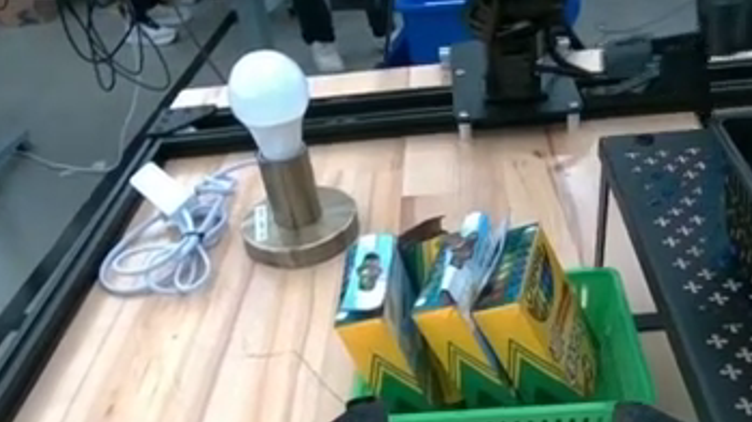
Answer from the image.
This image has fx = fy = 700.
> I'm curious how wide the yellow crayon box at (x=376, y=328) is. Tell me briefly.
0.039 meters
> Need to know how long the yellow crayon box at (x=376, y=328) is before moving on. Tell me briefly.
Roughly 0.096 meters at its longest.
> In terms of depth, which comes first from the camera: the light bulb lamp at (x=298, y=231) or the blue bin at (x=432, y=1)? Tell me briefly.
Closer: the light bulb lamp
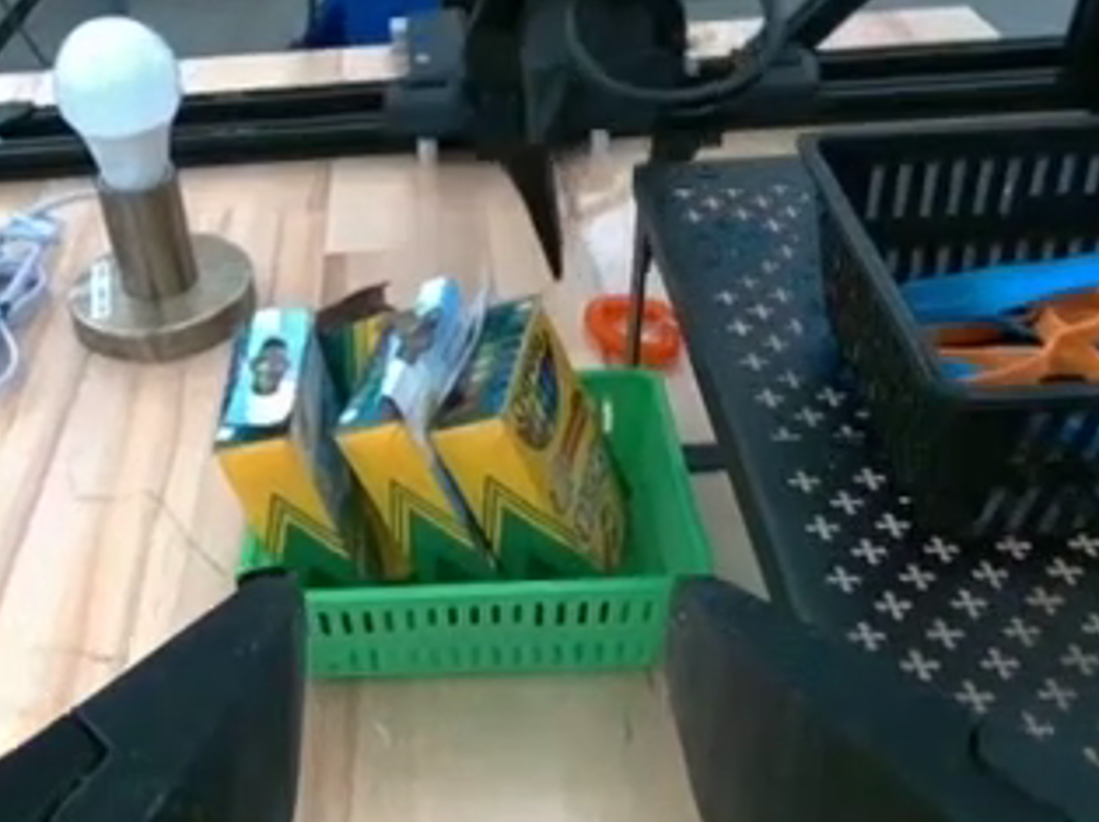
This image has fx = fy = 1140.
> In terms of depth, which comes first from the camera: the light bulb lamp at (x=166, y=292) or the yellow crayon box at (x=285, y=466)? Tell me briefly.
Closer: the yellow crayon box
